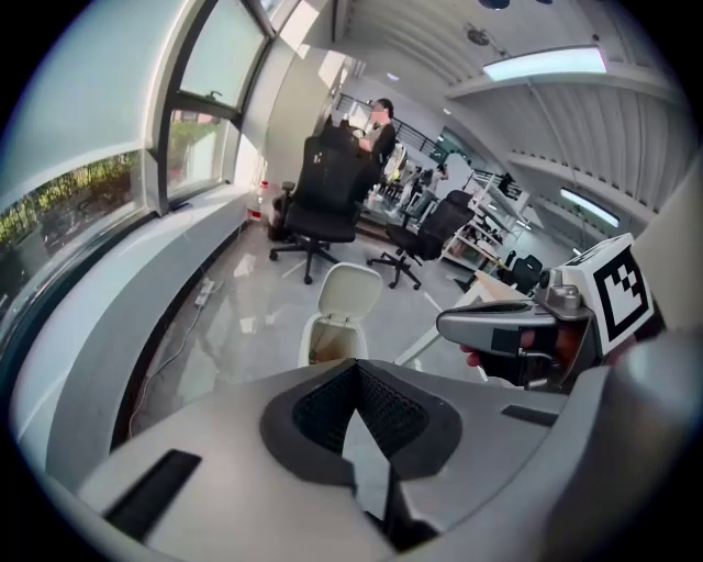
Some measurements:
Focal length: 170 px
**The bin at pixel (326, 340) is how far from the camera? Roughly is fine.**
I'd say 72 centimeters.

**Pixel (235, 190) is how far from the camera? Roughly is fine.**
I'd say 120 centimeters.

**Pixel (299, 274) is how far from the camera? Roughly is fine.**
I'd say 128 centimeters.

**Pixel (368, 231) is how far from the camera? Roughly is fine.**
I'd say 254 centimeters.

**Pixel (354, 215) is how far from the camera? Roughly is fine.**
I'd say 131 centimeters.

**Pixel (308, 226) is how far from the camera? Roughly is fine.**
I'd say 104 centimeters.

